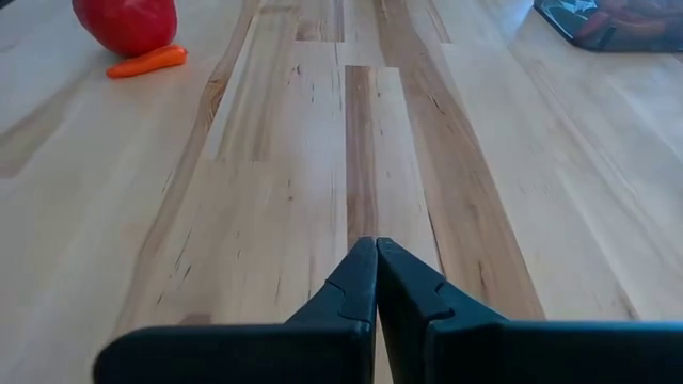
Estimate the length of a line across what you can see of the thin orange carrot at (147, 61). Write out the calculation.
Physical span ≈ 5.7 cm
Endpoints: (107, 71), (187, 52)
Span in pixels = sqrt((187 - 107)^2 + (71 - 52)^2) = 82 px
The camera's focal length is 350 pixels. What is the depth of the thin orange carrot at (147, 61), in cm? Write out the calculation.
Depth = focal length * physical span / span in pixels = 350 * 5.7 / 82 = 24.3 cm
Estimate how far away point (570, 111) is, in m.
0.258
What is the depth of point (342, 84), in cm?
26.4
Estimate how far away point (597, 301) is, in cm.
15.9
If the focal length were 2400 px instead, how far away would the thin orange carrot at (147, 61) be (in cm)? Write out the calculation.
Depth = focal length * physical span / span in pixels = 2400 * 5.7 / 82 = 166.8 cm
